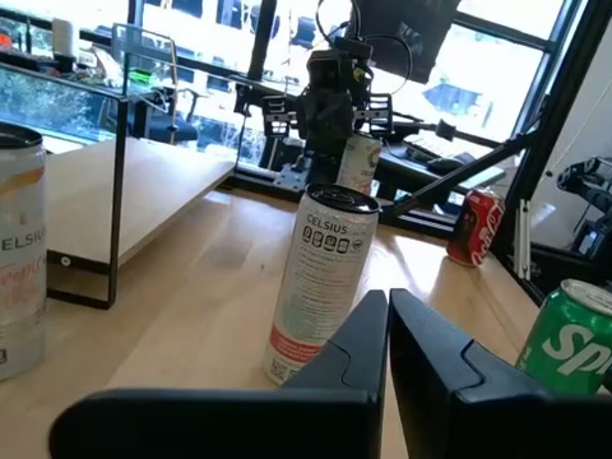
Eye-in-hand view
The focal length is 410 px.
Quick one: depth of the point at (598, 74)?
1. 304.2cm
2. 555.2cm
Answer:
1.
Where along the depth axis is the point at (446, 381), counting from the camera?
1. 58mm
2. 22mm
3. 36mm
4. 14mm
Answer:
1.
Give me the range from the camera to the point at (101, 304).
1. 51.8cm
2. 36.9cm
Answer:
2.
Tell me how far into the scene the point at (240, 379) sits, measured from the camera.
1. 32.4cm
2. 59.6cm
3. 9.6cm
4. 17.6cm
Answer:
1.
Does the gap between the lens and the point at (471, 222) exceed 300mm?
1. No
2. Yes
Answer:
2.
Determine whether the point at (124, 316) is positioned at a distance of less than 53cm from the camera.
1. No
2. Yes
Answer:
2.
